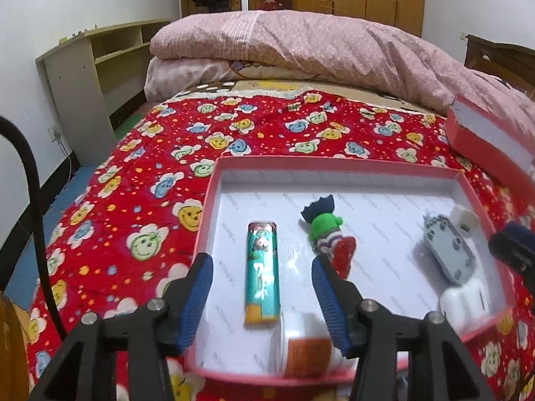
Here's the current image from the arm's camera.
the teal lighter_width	2.3 cm
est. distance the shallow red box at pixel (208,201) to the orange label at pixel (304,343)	12.3 cm
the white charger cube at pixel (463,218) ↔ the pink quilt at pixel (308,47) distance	56.9 cm
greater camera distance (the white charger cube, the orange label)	The white charger cube
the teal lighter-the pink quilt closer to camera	The teal lighter
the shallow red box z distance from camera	18.0 cm
